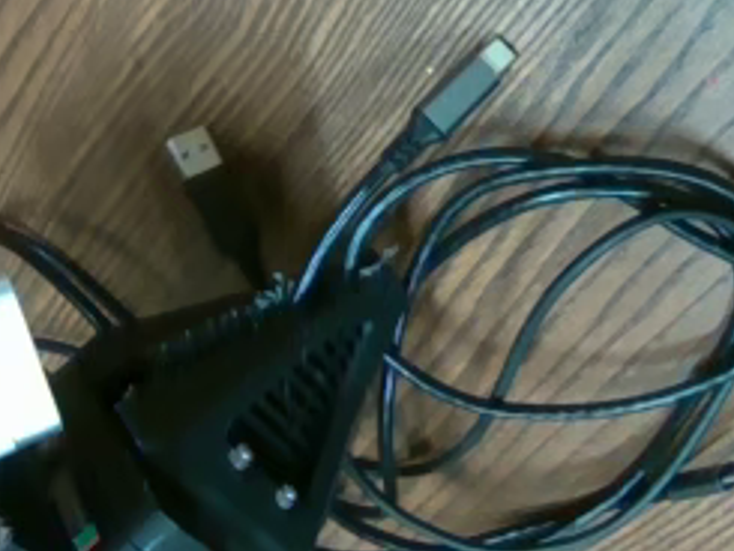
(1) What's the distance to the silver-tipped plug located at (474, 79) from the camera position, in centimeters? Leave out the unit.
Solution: 25.2
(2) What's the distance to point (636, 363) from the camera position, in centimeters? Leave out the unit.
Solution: 28.4
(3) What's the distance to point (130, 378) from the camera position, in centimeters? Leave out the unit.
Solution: 25.4
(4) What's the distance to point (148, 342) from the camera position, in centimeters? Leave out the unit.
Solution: 25.7
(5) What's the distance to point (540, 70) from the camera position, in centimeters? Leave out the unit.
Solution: 24.5
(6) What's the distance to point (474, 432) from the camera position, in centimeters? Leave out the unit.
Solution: 31.8
